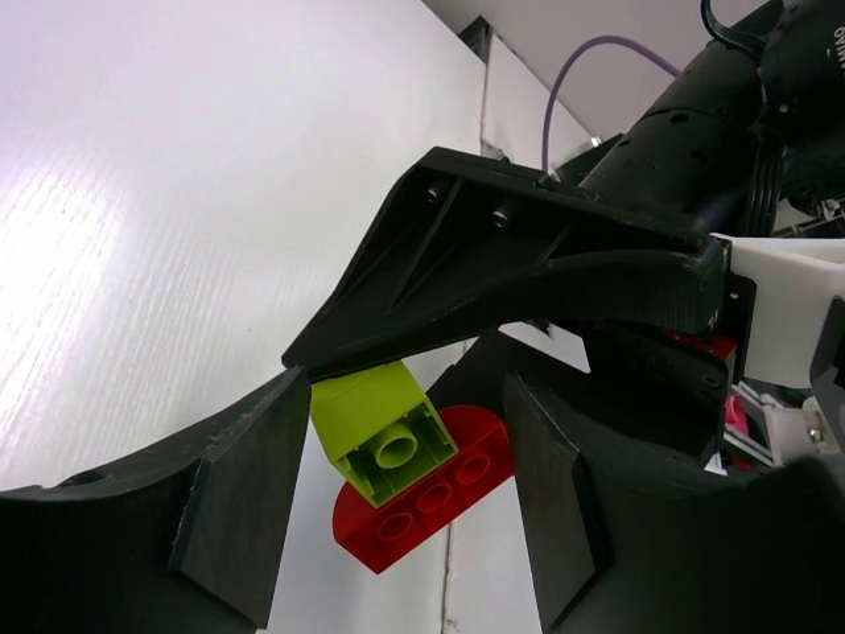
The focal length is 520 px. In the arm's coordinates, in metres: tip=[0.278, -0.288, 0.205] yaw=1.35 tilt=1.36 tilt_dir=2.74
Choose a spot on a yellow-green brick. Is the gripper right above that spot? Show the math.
Yellow-green brick: pixel (386, 439)
Going straight down, the gripper lands at: (393, 386)
Gap right in the image ≈ -0.002 m
Gap up in the image ≈ -0.016 m
Image right, in the arm's axes = (cos(yaw), sin(yaw)) = (cos(1.35), sin(1.35)) = (0.219, 0.976)
Image up, in the arm's axes = (-sin(yaw), cos(yaw)) = (-0.976, 0.219)
Move = gap right · image right + gap up · image up = -0.002 · (0.219, 0.976) + (-0.016) · (-0.976, 0.219) = (0.015, -0.005) m
Goal = tip + move = (0.278, -0.288) + (0.015, -0.005) = (0.293, -0.293) m
Distance to move = √(0.015² + (-0.005)²) = 0.016 m
Lined up (within 0.02 m)? 0.016 < 0.02, so yes
